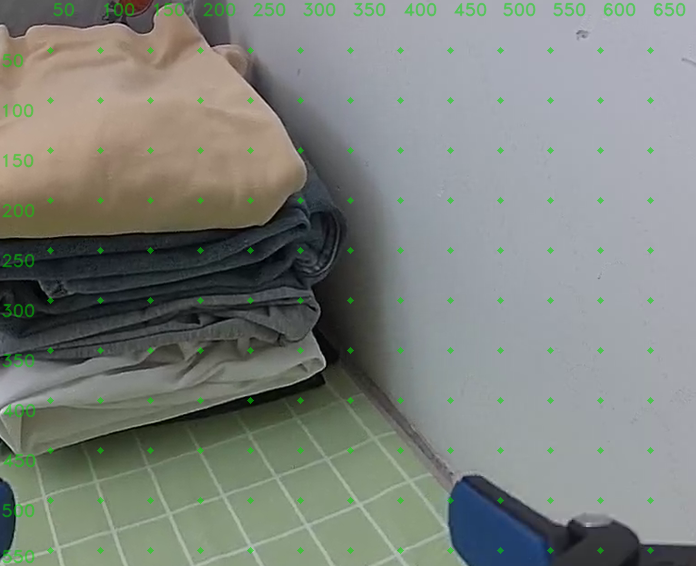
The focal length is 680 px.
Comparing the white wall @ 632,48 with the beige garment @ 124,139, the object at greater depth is the beige garment.
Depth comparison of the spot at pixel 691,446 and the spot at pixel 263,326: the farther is the spot at pixel 263,326.
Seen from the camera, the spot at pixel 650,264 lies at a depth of 263 mm.
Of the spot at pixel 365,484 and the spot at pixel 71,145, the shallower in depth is the spot at pixel 71,145.
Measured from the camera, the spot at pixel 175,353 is 436 mm away.
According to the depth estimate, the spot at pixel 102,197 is 362 mm from the camera.
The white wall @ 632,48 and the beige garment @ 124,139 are 279 mm apart.
